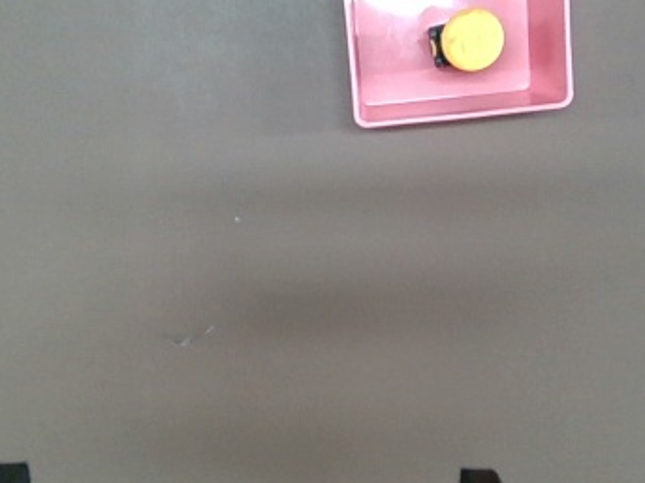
is the surface at (209, 59) further away than 130 centimetres from cam Answer: No.
Give a pixel on the box, and its distance along the optical axis in centimetres. If it isn't there, say 'can't see it'. Answer: (551, 14), 49.1 centimetres
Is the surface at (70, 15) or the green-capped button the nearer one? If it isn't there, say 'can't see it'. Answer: can't see it
What's the range from the camera to the button? If it isn't there, say 'can't see it'. Answer: 45.8 centimetres.
